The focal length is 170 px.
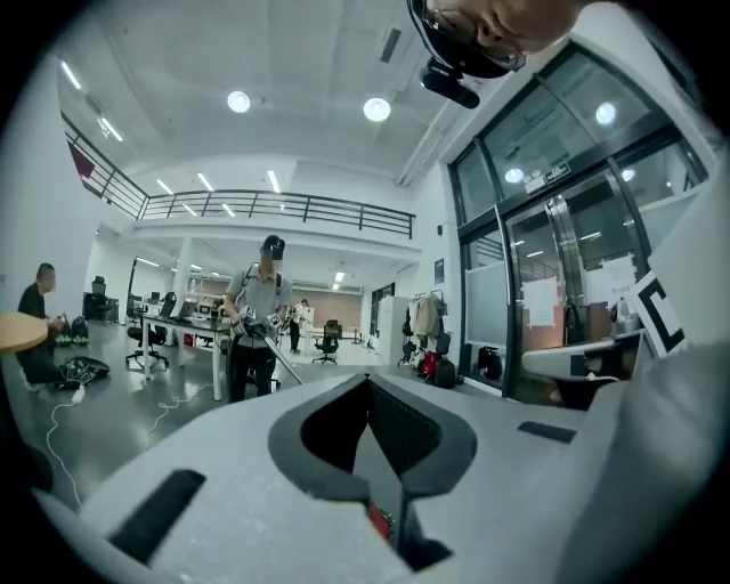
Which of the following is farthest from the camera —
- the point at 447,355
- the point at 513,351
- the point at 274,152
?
the point at 274,152

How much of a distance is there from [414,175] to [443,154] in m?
1.06

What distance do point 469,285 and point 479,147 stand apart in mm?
2687

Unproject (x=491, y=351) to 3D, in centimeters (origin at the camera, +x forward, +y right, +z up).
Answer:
(224.2, 195.4, -94.9)

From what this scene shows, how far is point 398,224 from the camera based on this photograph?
13.969 ft

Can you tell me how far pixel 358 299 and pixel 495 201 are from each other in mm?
6318

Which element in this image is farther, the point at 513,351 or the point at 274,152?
the point at 274,152

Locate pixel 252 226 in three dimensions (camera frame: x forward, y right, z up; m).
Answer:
(3.093, -2.347, 1.350)

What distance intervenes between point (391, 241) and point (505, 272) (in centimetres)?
240.0

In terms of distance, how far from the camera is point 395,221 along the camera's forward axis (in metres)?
4.25

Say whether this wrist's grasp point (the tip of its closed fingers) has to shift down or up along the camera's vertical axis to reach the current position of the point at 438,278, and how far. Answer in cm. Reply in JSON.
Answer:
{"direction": "up", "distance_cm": 29.1}

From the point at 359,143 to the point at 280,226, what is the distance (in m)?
2.94

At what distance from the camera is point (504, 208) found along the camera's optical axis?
2.00m

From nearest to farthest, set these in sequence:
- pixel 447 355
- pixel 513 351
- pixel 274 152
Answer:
pixel 513 351 → pixel 447 355 → pixel 274 152

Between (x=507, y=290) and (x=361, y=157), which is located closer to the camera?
(x=507, y=290)

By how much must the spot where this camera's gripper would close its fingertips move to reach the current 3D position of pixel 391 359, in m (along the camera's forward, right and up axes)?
(3.823, 0.630, -1.604)

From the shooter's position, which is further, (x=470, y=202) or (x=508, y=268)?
(x=470, y=202)

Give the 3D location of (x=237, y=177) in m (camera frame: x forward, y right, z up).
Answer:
(4.575, -4.490, 4.017)

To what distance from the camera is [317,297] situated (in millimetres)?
7192

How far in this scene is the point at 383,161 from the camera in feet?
13.38

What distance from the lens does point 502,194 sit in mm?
2126

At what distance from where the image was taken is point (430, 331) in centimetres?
262.0

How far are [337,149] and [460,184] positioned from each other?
3.20 meters

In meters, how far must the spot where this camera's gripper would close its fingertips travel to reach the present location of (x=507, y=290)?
2.69

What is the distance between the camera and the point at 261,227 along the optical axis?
10.366 feet

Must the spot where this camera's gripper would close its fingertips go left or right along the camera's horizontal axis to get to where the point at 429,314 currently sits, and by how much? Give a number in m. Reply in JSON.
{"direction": "right", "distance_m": 1.050}

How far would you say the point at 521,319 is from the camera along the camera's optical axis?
5.816 ft
